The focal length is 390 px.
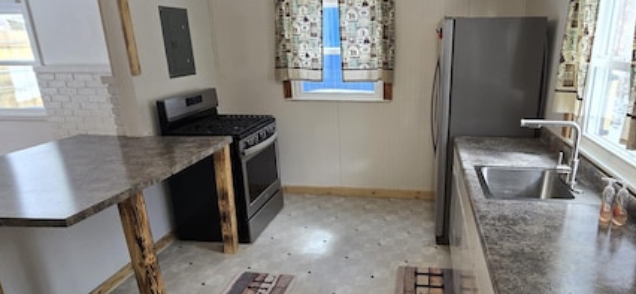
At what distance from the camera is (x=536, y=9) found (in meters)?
2.95

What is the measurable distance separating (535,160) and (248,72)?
290 cm

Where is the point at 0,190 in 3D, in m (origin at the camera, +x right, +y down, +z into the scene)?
(-1.38, 0.20, 1.94)

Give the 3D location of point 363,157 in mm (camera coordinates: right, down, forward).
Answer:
(501, 113, 4075)

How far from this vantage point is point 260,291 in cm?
265

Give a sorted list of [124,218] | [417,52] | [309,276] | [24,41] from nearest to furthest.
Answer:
[124,218] → [309,276] → [417,52] → [24,41]

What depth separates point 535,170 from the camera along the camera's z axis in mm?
2034

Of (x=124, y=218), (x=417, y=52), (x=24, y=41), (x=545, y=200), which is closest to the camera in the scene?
(x=545, y=200)

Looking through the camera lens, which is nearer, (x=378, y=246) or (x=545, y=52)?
(x=545, y=52)

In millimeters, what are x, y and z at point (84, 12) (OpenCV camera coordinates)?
(-2214, -1294, 4196)

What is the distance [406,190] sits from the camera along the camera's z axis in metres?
4.03

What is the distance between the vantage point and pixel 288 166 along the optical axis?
433 centimetres

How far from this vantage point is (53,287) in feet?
8.01

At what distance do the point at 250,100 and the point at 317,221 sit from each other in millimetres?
1476

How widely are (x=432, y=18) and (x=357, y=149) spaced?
1.48m

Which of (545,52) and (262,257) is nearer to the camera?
(545,52)

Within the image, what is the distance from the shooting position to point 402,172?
157 inches

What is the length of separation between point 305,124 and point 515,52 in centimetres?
223

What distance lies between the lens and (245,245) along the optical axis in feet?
10.8

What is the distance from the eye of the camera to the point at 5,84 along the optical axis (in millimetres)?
4932

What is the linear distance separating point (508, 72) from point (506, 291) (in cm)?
194

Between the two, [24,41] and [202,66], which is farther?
[24,41]

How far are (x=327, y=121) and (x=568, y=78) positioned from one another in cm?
239
